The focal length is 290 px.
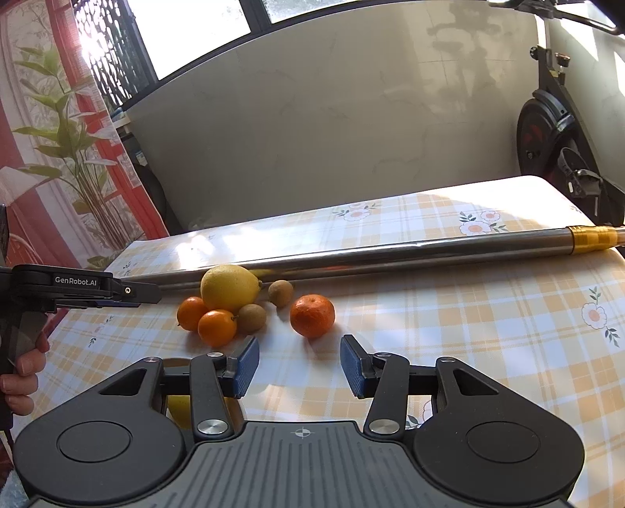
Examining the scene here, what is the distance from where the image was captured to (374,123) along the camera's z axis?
118.1 centimetres

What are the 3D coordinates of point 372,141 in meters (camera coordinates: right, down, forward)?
(0.340, -0.615, 1.237)

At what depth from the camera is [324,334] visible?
24.9 centimetres

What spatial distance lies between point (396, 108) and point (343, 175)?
430mm

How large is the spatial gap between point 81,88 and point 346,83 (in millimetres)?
1103

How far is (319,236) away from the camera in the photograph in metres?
0.40

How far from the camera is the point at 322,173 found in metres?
1.40

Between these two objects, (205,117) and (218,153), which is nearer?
(205,117)

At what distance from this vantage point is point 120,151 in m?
0.89

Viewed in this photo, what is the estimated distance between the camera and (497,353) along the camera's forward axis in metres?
0.18

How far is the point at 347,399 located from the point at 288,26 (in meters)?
1.43

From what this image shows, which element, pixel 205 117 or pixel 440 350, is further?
pixel 205 117

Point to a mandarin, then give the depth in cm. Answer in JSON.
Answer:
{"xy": [312, 315], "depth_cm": 24.2}

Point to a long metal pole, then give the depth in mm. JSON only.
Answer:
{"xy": [391, 256], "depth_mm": 276}

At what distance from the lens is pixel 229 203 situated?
1644 millimetres

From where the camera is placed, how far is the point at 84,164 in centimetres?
76.7

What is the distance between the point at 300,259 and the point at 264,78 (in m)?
1.25

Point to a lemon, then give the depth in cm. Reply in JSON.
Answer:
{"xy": [228, 287], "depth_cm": 28.6}

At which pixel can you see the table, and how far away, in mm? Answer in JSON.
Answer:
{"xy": [489, 324], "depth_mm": 200}

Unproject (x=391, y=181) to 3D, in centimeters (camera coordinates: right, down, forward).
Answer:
(45.1, -45.0, 133.0)

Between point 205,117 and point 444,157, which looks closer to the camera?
point 444,157
